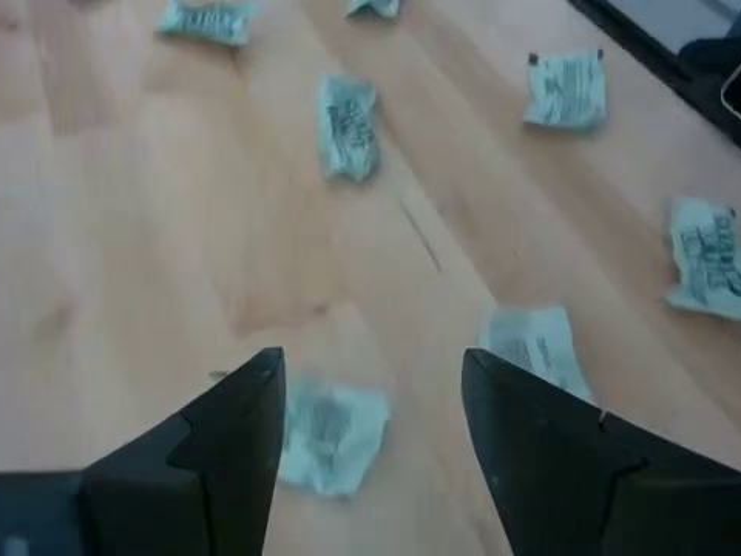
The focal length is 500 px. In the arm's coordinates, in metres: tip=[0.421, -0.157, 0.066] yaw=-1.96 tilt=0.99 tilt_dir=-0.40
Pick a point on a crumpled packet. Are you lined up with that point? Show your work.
Crumpled packet: pixel (329, 436)
Going straight down, the gripper lands at: (363, 440)
Error right in the image ≈ -0.010 m
Error up in the image ≈ 0.000 m
Image right, in the arm's axes = (cos(yaw), sin(yaw)) = (cos(-1.96), sin(-1.96)) = (-0.379, -0.925)
Image up, in the arm's axes = (-sin(yaw), cos(yaw)) = (0.925, -0.379)
Move = error right × image right + error up × image up = -0.010 × (-0.379, -0.925) + 0.000 × (0.925, -0.379) = (0.004, 0.009) m
Goal = tip + move = (0.421, -0.157) + (0.004, 0.009) = (0.425, -0.148) m
Distance to move = √(0.004² + 0.009²) = 0.010 m
Lined up (within 0.02 m)? 0.010 < 0.02, so yes
